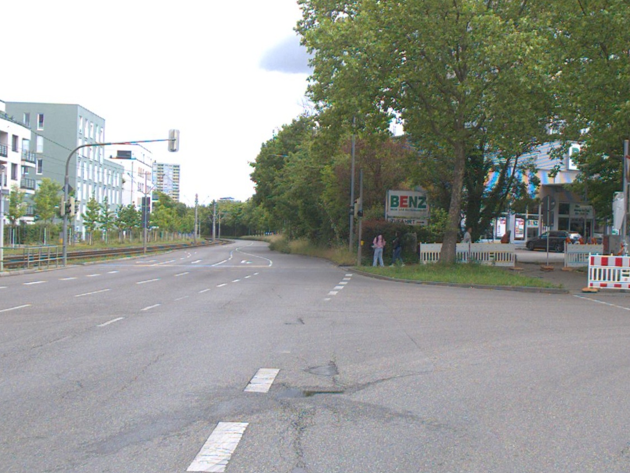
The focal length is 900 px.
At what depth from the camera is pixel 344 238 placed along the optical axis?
172 ft

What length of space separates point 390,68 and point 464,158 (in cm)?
491

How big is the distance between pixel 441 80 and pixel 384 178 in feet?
49.2

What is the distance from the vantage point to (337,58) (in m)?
33.7

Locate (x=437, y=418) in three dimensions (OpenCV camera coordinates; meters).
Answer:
(1.02, 1.44, 7.50)

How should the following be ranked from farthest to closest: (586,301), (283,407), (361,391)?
(586,301) > (361,391) > (283,407)

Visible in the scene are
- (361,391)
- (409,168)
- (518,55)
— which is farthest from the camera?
(409,168)

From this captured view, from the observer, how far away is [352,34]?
31.5 metres

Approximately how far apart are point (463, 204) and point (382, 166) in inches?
311

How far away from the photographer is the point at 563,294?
25547 mm

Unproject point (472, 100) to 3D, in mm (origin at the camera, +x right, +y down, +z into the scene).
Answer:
(5985, -4941, 34231)

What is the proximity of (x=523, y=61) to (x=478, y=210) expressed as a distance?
1505 centimetres

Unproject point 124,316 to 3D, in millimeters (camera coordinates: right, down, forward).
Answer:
(-3447, 1378, 16421)

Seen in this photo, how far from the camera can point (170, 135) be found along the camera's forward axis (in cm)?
4340

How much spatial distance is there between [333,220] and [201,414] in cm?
4538

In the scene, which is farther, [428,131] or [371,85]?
[428,131]

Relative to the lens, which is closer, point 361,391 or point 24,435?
point 24,435

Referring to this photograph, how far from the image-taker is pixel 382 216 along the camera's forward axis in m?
45.6

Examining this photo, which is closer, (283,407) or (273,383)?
(283,407)

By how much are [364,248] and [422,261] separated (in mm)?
5004

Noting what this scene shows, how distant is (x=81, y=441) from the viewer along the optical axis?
21.7ft

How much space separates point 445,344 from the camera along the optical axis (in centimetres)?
1278

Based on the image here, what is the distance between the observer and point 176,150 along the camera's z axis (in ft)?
142
